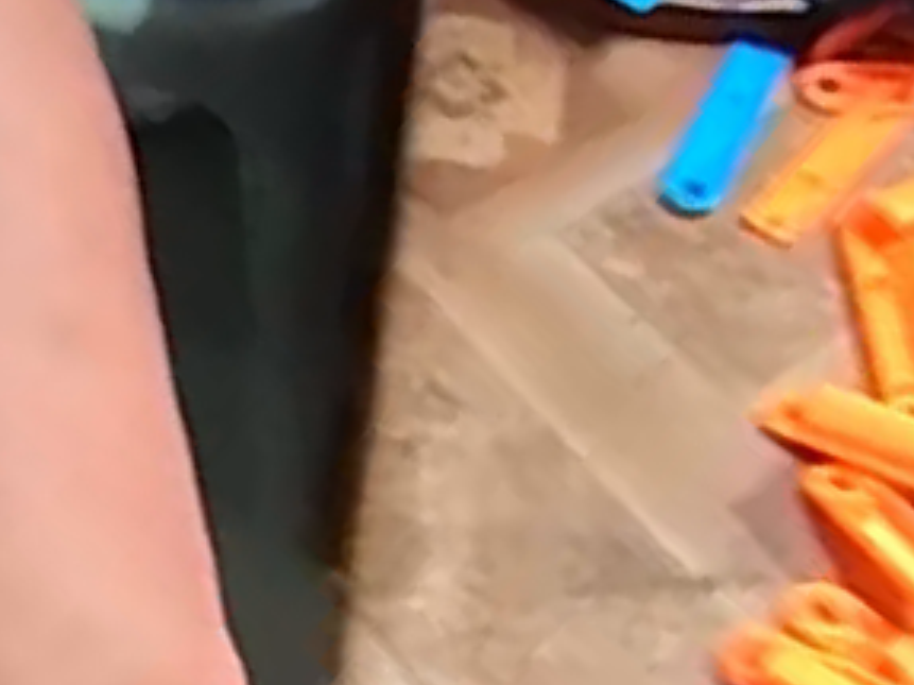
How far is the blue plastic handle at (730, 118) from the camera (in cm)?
48.8
